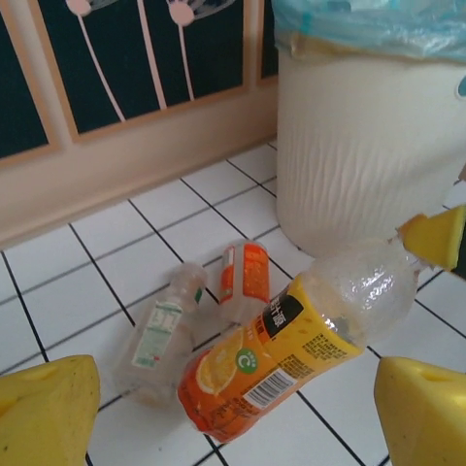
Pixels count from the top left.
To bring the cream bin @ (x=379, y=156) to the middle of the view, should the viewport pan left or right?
right
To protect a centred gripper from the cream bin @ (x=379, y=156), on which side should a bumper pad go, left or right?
right
